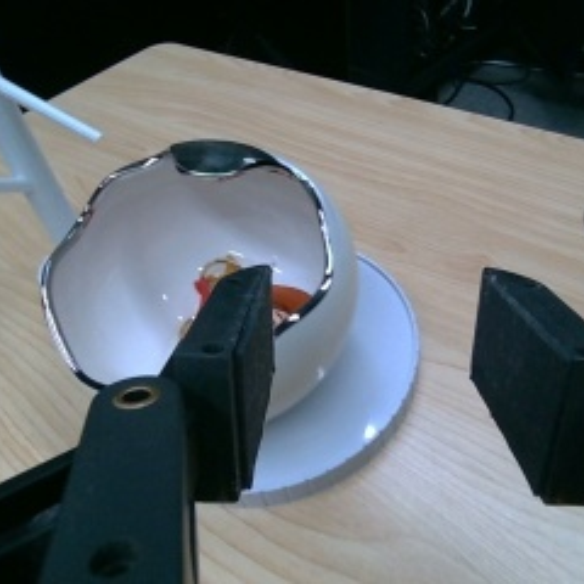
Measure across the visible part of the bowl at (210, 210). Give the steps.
Physical span: about 13.8 cm
Edge pixels: (56, 246), (356, 297)
Span in pixels = sqrt((356 - 56)^2 + (297 - 246)^2) = 304 px
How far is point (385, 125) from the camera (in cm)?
44.9
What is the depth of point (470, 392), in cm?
26.9
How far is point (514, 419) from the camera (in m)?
0.089
